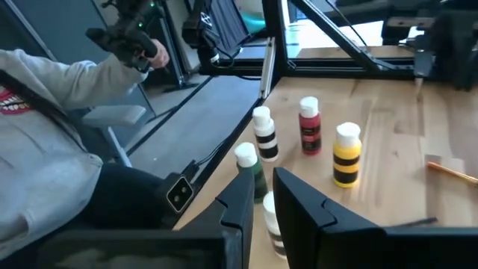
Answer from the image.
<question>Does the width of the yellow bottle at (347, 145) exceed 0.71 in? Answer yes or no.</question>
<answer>yes</answer>
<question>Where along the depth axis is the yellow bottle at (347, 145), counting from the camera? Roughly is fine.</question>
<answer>12 in</answer>
